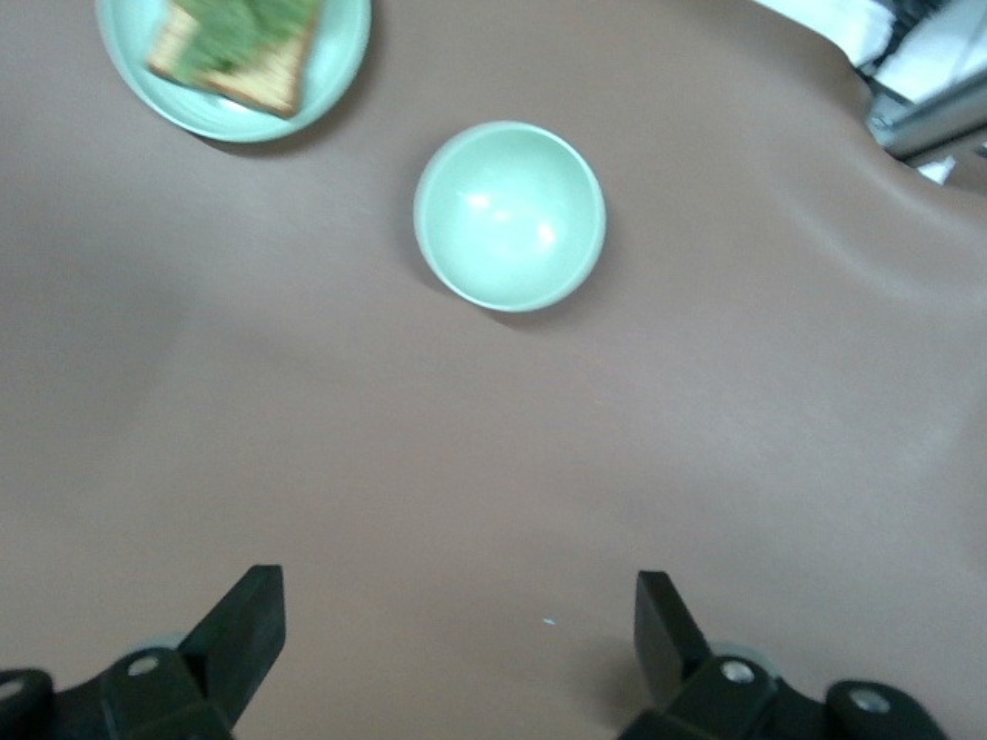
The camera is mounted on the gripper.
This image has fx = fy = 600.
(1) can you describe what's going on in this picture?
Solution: a robot gripper is open over a brownish covered surface, with its two black fingers at the bottom of the view. ahead of it is an empty pale green bowl, and at the top left there's a matching plate with a slice of bread topped with something green and leafy. a metal bar shows past the edge of the covering at the top right.
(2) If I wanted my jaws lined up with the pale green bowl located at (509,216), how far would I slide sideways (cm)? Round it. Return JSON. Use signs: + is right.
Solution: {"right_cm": 2}
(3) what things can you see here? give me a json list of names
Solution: ["bowl", "plate", "slice of bread", "green leafy topping", "brown covering", "metal bar", "gripper fingers"]
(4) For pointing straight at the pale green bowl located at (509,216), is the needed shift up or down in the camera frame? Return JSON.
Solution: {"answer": "up"}
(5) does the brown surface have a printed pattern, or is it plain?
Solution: it's plain, with just some soft creases and shiny patches.
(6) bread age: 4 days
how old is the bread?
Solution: 4 days
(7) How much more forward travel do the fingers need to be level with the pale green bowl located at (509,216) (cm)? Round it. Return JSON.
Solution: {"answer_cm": 33}
